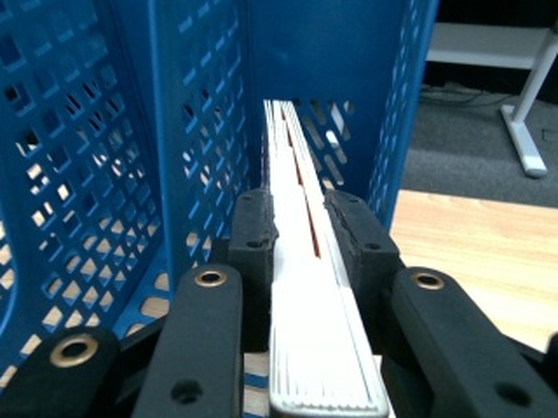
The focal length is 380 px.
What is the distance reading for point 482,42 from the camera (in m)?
1.489

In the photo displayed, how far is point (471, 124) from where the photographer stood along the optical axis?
5.169ft

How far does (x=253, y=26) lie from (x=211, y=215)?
0.109 metres

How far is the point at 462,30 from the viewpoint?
1.572 m

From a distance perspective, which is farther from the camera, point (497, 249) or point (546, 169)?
point (546, 169)

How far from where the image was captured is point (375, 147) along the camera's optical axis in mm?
246

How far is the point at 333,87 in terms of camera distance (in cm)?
22.7

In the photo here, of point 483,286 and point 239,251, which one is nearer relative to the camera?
point 239,251

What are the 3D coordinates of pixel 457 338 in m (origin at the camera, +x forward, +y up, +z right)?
(0.059, -0.020, 0.027)

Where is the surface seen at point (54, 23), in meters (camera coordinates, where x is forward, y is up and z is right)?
(0.182, 0.092, -0.111)

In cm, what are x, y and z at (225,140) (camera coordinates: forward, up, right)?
(20.3, 3.7, -2.9)

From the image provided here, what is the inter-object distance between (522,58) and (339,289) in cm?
170.8

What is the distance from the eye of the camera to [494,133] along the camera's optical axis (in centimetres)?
153.1

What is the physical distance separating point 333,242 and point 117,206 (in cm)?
20.5

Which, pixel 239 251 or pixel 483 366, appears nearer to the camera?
pixel 483 366

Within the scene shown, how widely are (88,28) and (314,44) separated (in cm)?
12.5

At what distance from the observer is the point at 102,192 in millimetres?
238

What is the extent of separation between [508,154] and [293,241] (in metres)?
1.595

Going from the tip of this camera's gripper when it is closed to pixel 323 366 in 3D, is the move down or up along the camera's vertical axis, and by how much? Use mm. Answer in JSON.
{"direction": "down", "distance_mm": 21}

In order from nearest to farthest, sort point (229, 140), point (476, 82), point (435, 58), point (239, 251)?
point (239, 251), point (229, 140), point (435, 58), point (476, 82)

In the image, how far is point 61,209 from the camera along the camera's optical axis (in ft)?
0.661

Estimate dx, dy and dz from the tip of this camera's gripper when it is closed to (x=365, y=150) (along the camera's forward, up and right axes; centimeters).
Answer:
(13.8, 4.5, 5.1)

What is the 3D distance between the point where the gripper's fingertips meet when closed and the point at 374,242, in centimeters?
3.5

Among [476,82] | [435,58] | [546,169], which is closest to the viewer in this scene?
[546,169]

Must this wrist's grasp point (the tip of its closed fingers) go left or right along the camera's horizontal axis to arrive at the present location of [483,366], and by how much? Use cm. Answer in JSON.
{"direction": "right", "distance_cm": 2.4}

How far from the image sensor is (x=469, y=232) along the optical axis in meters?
0.336

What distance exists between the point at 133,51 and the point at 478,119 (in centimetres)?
167.3
